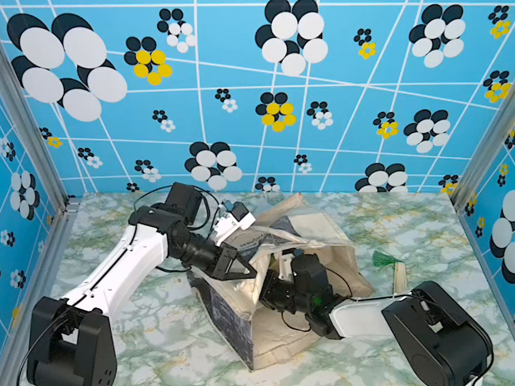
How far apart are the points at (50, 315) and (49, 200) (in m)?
0.832
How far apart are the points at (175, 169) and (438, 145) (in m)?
0.722
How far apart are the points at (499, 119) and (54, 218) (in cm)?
123.9
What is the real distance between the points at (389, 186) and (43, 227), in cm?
101.3
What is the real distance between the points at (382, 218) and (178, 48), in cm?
70.8
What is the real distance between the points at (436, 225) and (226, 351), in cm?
69.9
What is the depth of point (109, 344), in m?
0.508
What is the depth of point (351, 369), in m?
0.908
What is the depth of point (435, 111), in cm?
104.6
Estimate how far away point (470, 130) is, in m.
1.074
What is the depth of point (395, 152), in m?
1.136
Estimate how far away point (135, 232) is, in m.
0.620
